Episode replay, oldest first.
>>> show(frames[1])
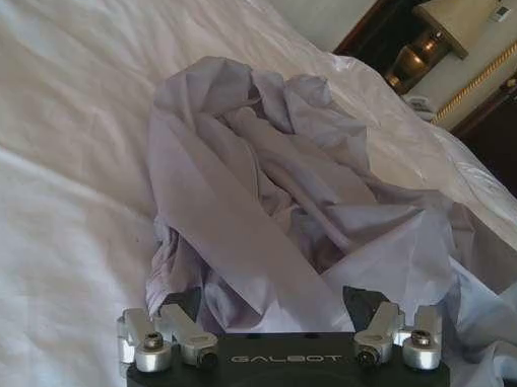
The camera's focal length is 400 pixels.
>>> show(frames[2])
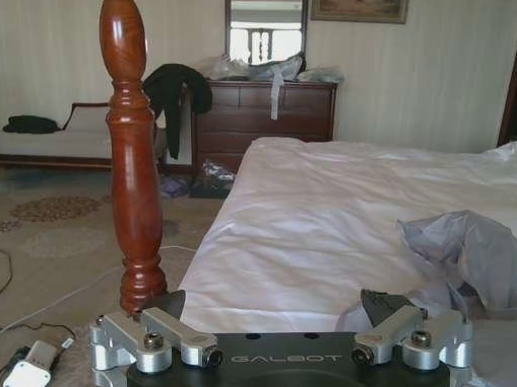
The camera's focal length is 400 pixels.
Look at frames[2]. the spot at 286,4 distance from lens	345.5 centimeters
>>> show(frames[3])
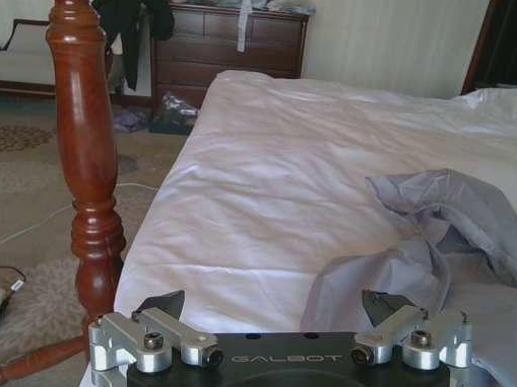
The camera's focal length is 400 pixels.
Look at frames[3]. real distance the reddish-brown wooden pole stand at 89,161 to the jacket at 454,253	58.6 centimeters
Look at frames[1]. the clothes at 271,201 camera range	34.5 centimeters
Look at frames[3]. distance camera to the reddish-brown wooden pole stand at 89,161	69.1 centimeters
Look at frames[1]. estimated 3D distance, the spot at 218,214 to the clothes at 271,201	9.6 centimeters
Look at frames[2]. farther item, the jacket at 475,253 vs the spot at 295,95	The spot at 295,95
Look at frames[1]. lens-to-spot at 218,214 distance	25.6 centimeters
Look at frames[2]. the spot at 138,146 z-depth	74.8 centimeters
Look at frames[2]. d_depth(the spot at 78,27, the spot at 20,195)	58.2 centimeters
